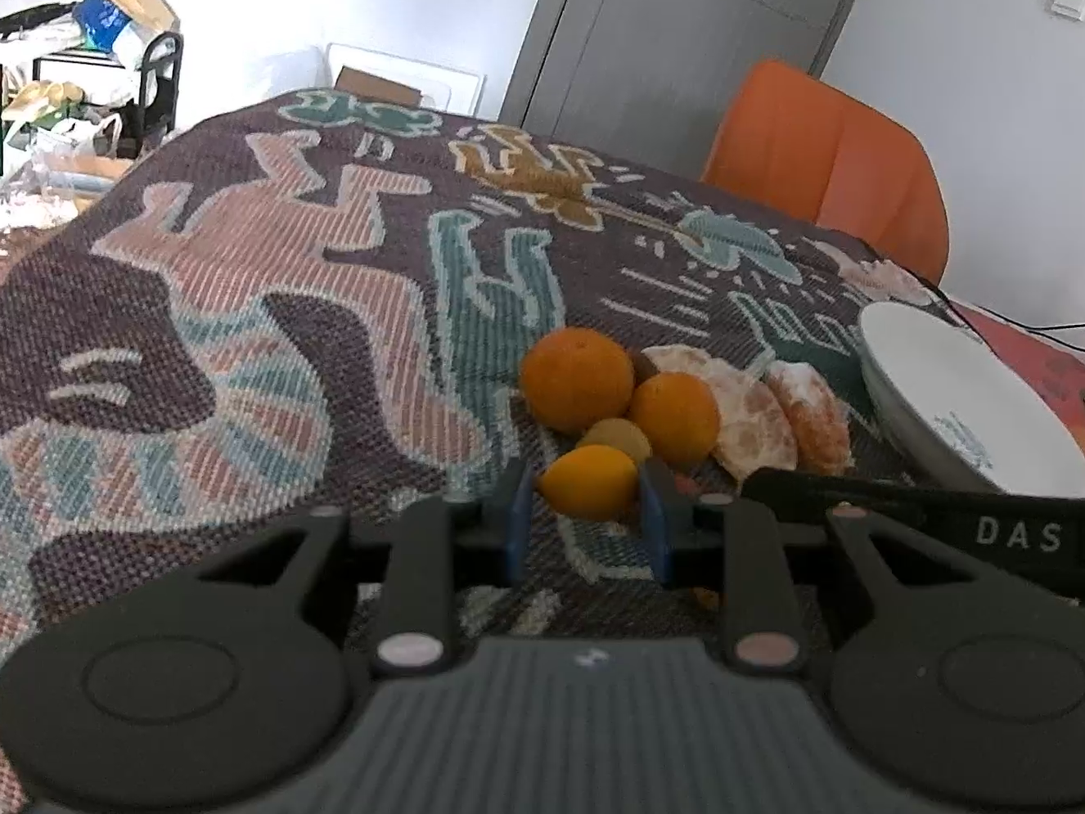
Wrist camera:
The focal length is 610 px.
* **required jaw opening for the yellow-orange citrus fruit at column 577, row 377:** 4 centimetres
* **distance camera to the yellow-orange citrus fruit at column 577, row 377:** 22 centimetres
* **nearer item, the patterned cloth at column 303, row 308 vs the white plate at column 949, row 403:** The patterned cloth
